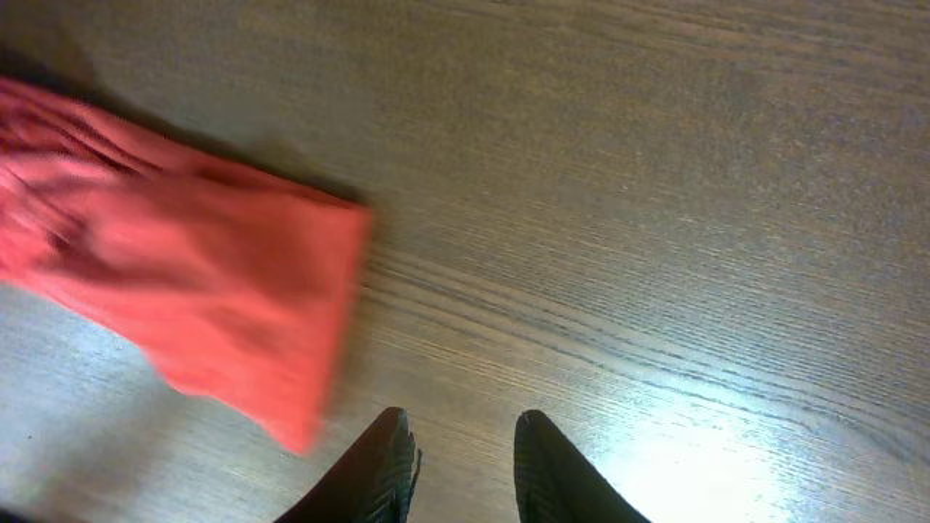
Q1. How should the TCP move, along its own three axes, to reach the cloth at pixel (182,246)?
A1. 17.4 cm to the left; 4.2 cm down; 19.5 cm forward

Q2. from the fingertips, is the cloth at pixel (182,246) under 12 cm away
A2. no

